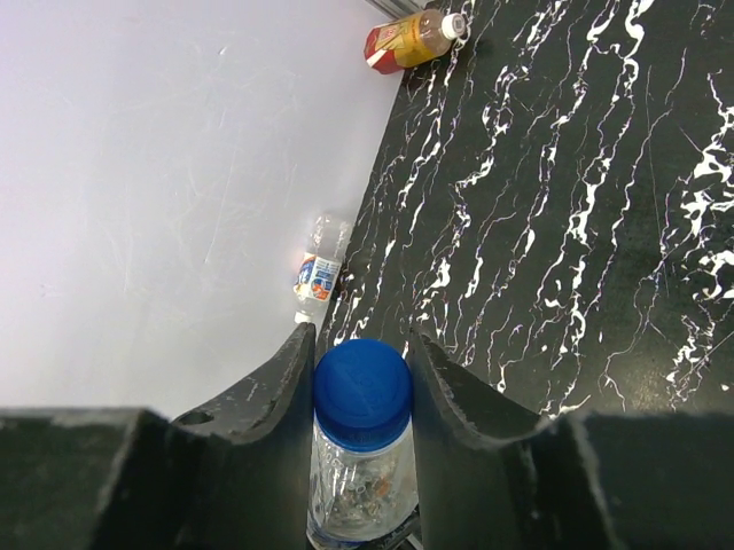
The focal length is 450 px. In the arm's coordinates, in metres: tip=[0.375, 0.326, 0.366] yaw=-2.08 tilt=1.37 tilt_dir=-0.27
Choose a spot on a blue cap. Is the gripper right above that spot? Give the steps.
Blue cap: pixel (362, 384)
Going straight down, the gripper lands at: (710, 406)
Error right in the picture ≈ 0.011 m (as if seen from straight overhead; perspective puts the point's pixel left of the landing spot)
Error up in the picture ≈ -0.018 m (as if seen from straight overhead; perspective puts the point's pixel above the landing spot)
Picture right, in the arm's axes = (cos(yaw), sin(yaw)) = (cos(-2.08), sin(-2.08)) = (-0.487, -0.873)
Picture up, in the arm's axes = (-sin(yaw), cos(yaw)) = (0.873, -0.487)
Move = error right × picture right + error up × picture up = 0.011 × (-0.487, -0.873) + (-0.018) × (0.873, -0.487) = (-0.021, -0.001) m
Target = tip + move = (0.375, 0.326) + (-0.021, -0.001) = (0.354, 0.325) m
Distance to move = √((-0.021)² + (-0.001)²) = 0.021 m
Lined up (within 0.02 m)? 0.021 ≥ 0.02, so no
